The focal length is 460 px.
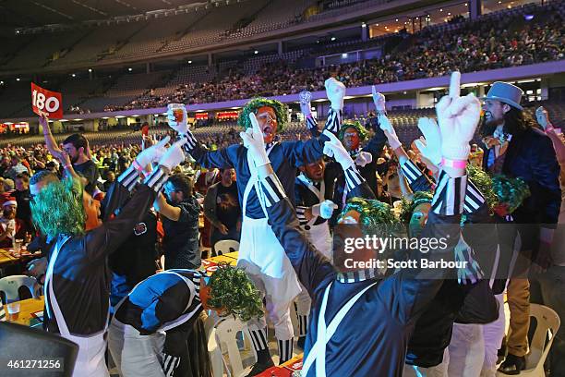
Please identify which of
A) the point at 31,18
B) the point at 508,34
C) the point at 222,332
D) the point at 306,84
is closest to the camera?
the point at 222,332

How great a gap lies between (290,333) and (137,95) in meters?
39.4

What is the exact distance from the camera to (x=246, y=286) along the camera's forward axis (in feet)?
8.80

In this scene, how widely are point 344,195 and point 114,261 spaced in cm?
234

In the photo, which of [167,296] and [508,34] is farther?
[508,34]

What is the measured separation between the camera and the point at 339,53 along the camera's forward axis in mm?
31438

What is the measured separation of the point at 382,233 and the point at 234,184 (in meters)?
4.41

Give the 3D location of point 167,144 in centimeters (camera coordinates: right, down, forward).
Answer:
(-78, -30, 311)

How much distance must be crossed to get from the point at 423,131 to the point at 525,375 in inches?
87.7

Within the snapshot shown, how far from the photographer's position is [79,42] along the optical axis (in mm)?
44219

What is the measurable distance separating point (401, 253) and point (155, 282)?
1640 mm

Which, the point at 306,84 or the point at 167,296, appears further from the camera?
the point at 306,84

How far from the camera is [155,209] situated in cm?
401

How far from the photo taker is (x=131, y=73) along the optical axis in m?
44.0

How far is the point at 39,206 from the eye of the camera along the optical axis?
2334mm

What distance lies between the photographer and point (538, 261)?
10.3 ft

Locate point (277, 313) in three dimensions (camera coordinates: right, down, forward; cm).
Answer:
(-4, 93, 340)

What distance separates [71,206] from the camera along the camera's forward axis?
7.57 feet

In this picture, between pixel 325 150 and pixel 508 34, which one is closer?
pixel 325 150

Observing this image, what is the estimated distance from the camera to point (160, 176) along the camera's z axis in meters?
2.58

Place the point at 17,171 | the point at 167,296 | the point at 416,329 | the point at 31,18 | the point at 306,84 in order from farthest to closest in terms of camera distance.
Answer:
1. the point at 31,18
2. the point at 306,84
3. the point at 17,171
4. the point at 167,296
5. the point at 416,329

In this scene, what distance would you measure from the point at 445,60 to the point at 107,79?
32819 millimetres

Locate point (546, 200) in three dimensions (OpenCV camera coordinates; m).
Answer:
(1.74, 0.08, 2.99)
